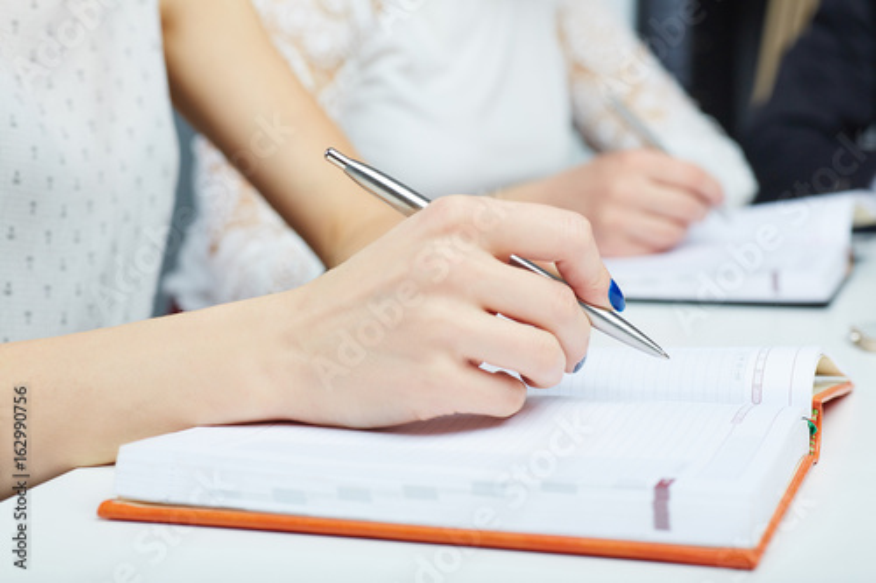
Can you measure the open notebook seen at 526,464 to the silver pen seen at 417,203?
About 0.113m, straight-line.

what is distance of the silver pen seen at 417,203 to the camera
The camera is 0.489m from the silver pen seen at 417,203.

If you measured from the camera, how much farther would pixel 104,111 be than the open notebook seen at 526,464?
Looks like 0.239m.

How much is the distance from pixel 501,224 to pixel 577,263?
Roughly 0.027m.

